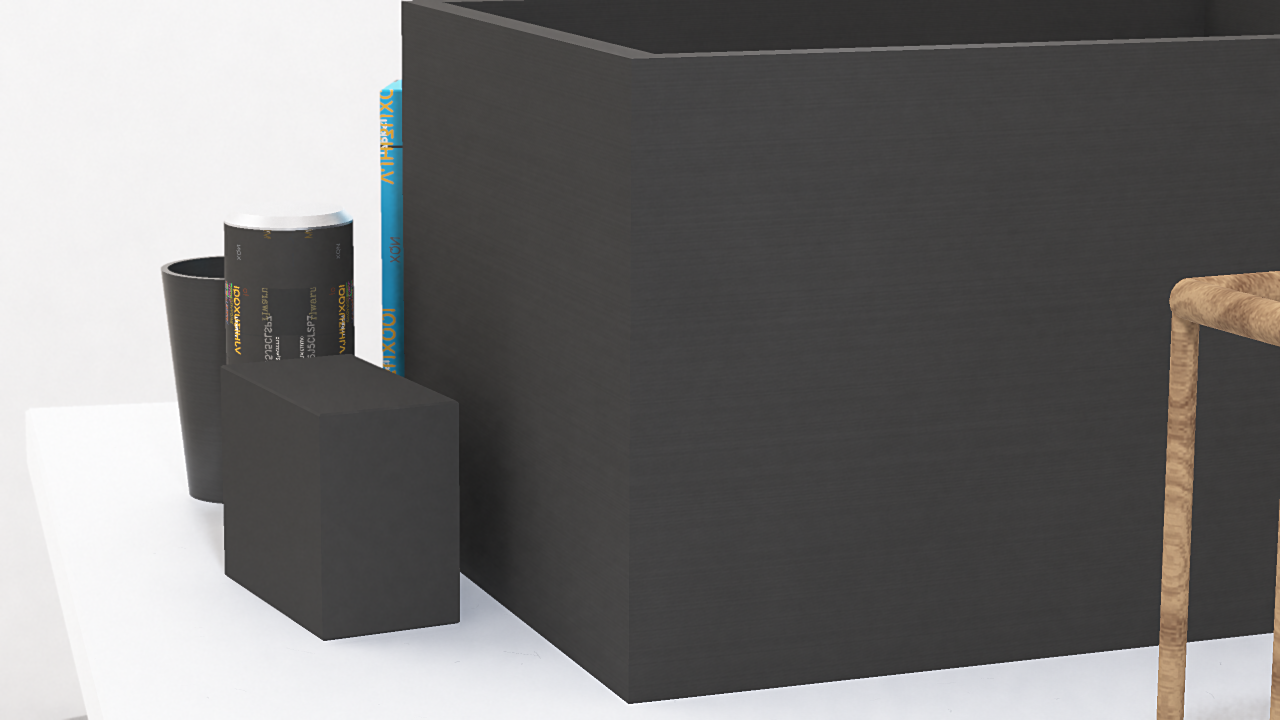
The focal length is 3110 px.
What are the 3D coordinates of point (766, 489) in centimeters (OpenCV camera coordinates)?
(4.3, 4.4, 106.4)

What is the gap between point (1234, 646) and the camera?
1132 millimetres

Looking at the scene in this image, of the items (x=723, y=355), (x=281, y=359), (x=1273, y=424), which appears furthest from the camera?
(x=281, y=359)

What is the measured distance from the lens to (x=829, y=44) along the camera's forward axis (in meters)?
1.313

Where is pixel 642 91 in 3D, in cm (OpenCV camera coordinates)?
(0.1, -8.8, 102.1)

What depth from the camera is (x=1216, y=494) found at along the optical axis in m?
1.130

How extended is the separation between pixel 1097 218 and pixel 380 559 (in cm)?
28.7

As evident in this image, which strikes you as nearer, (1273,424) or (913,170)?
(913,170)

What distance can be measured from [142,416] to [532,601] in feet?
1.393

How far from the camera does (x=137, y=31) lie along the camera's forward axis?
3.663m

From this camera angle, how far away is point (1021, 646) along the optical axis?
1112 mm

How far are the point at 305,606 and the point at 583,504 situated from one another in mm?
124

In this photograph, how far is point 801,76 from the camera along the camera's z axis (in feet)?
3.414

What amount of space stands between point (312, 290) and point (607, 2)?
16.9 cm

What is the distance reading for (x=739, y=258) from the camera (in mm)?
1044

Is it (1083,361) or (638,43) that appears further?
(638,43)

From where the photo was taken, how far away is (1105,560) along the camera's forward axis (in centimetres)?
111.8

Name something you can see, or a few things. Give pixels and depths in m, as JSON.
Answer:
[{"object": "box", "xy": [341, 494], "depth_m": 1.125}]
